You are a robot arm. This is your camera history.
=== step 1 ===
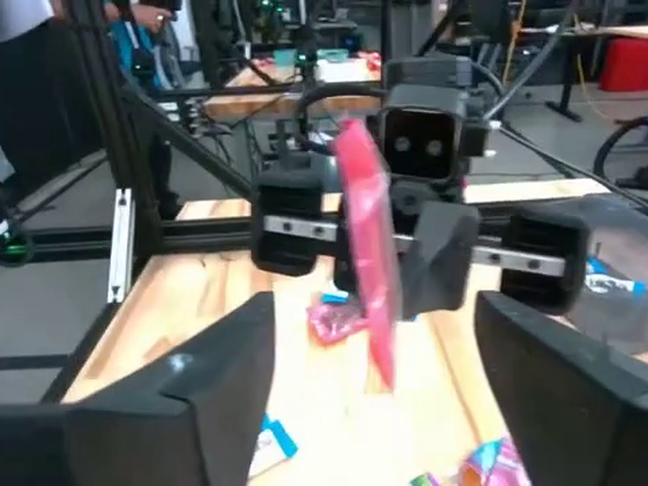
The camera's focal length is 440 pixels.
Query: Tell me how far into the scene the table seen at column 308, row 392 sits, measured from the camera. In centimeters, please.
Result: That's 41.3 cm.
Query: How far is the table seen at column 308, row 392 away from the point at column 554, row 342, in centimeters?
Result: 36.2 cm
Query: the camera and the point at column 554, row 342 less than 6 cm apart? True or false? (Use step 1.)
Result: false
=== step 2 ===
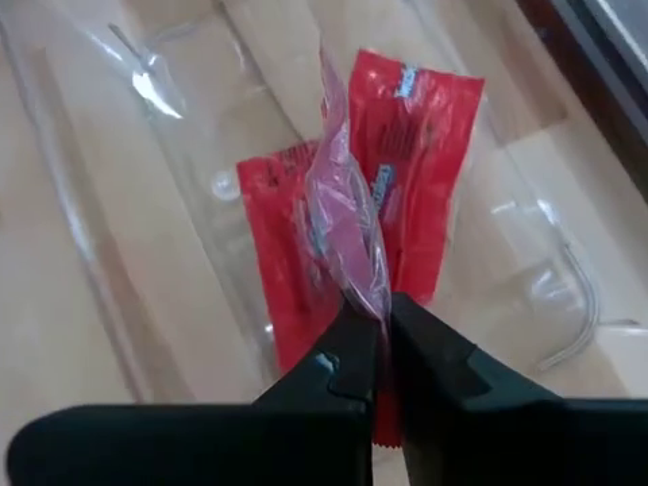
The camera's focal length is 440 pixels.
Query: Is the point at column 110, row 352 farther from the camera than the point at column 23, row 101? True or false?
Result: false
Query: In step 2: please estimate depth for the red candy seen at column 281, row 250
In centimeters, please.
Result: Roughly 18.6 cm.
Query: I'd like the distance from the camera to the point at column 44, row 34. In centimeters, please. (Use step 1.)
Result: Maybe 318.9 cm.
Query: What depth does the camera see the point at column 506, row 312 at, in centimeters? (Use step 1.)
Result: 9.2 cm.
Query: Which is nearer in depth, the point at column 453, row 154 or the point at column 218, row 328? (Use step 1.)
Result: The point at column 218, row 328, it seems.
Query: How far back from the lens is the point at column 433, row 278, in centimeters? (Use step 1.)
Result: It's roughly 22.1 cm from the lens.
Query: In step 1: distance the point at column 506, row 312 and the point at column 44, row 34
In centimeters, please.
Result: That's roughly 398.0 cm.
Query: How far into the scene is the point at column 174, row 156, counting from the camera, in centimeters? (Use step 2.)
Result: 21.5 cm from the camera.
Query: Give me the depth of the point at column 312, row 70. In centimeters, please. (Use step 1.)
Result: Looks like 165.5 cm.
